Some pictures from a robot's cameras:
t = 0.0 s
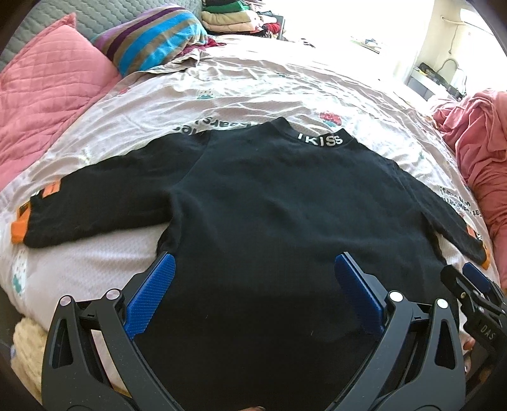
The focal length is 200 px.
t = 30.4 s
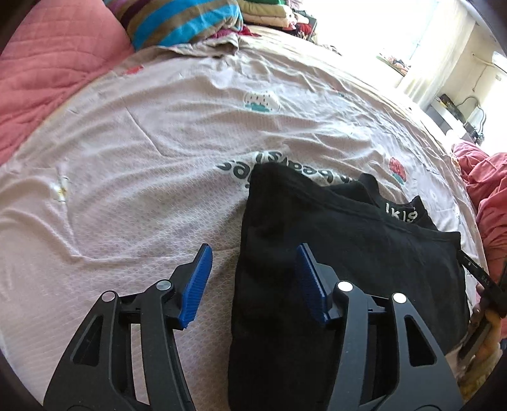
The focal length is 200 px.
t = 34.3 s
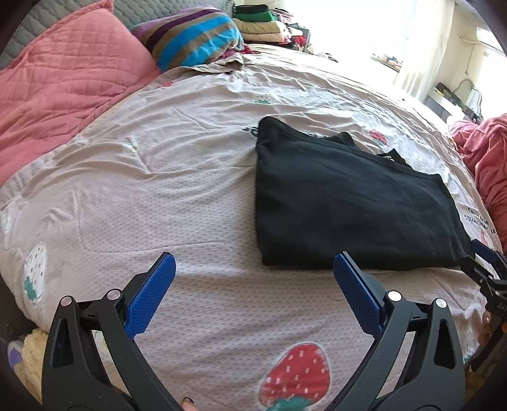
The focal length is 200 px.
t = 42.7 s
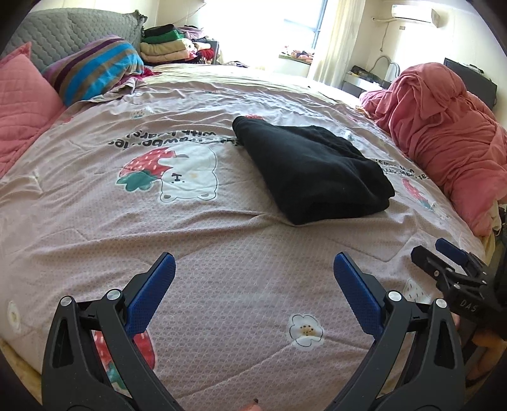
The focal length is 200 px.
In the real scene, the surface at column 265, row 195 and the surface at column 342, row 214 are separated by 106 millimetres, point to point.
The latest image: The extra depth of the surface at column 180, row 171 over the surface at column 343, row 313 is 118 millimetres.
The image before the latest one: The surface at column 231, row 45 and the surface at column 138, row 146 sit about 708 millimetres from each other.
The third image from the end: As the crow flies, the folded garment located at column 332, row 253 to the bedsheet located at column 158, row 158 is 187 millimetres.
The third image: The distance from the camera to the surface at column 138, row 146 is 256 millimetres.
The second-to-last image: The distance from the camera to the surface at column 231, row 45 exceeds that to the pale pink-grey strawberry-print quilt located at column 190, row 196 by 430 millimetres.
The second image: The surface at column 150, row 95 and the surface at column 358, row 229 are 317 millimetres apart.
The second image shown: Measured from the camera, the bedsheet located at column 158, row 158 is 184 millimetres away.
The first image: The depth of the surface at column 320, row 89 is 501 millimetres.
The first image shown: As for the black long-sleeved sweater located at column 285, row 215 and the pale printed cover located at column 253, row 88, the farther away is the pale printed cover.
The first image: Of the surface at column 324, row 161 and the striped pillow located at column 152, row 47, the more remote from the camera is the striped pillow located at column 152, row 47.
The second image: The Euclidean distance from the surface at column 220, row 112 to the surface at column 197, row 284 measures 222 millimetres.
